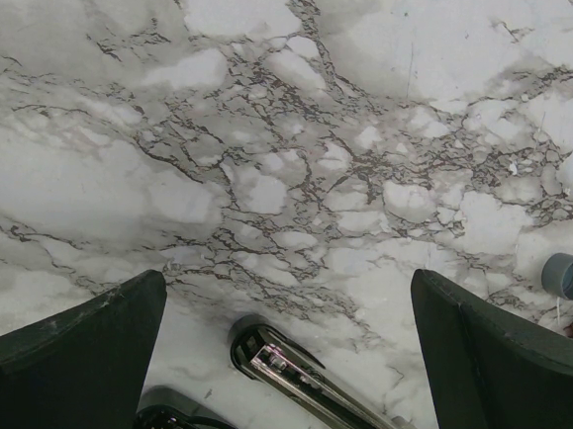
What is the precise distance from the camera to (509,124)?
0.28 metres

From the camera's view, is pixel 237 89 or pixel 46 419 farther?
pixel 237 89

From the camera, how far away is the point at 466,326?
0.319 ft

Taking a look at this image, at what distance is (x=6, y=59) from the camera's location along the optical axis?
194 millimetres

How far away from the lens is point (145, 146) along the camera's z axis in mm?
215

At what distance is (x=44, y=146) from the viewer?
0.20 meters

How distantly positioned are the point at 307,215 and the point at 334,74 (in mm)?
80

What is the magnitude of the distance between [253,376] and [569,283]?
234 millimetres

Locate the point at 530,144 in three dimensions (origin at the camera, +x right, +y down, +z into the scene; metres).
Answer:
(0.167, -0.048, 0.283)

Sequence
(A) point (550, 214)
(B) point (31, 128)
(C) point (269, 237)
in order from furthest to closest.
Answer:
1. (A) point (550, 214)
2. (C) point (269, 237)
3. (B) point (31, 128)

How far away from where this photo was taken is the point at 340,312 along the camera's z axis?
0.850 ft

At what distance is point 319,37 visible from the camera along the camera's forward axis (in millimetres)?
232

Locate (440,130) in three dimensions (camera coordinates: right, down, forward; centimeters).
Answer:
(9.6, -5.2, 26.2)

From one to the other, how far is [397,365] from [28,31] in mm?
272

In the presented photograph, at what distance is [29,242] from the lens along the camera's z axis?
0.677 ft

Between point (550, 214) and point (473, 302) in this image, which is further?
point (550, 214)

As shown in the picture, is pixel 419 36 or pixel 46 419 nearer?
pixel 46 419

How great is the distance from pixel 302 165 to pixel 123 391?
154mm

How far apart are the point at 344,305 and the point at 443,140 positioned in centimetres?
12.0

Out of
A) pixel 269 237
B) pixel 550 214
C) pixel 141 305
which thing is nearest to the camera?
pixel 141 305

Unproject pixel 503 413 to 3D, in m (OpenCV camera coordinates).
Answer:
(0.043, 0.039, 0.080)

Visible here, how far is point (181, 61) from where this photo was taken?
214 mm

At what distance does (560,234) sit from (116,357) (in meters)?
0.31
